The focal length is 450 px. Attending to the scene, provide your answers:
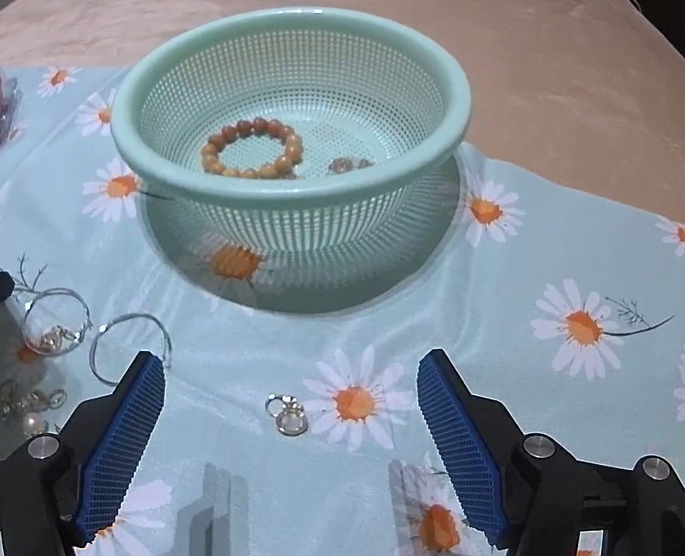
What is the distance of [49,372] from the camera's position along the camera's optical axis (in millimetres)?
193

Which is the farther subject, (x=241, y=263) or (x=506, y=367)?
(x=241, y=263)

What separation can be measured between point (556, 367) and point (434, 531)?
0.103 m

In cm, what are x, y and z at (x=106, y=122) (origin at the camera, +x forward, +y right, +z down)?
(31.3, -19.3, -12.8)

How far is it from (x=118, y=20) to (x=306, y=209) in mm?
515

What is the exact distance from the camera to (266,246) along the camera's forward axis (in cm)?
23.9

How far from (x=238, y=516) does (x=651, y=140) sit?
18.73 inches

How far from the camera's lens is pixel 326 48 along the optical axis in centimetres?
30.7

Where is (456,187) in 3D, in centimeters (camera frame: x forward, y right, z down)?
(27.6, 7.4, -5.7)

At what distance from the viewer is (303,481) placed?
178mm

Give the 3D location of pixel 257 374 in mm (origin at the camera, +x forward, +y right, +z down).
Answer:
(209, -40, 47)

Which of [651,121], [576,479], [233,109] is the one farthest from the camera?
[651,121]

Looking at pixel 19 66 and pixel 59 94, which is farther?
pixel 19 66

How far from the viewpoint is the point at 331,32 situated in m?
0.295

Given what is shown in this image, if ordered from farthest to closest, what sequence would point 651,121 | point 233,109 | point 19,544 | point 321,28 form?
point 651,121, point 233,109, point 321,28, point 19,544

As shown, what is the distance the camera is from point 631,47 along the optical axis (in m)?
0.546

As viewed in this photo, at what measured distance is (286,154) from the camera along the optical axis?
29.1 centimetres

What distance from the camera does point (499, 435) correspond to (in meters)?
0.085

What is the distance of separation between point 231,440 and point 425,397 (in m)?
0.107

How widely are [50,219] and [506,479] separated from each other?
0.298 meters

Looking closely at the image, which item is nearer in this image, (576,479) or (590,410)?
(576,479)

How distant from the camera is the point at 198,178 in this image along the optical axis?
17.9cm

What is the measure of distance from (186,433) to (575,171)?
1.064 feet
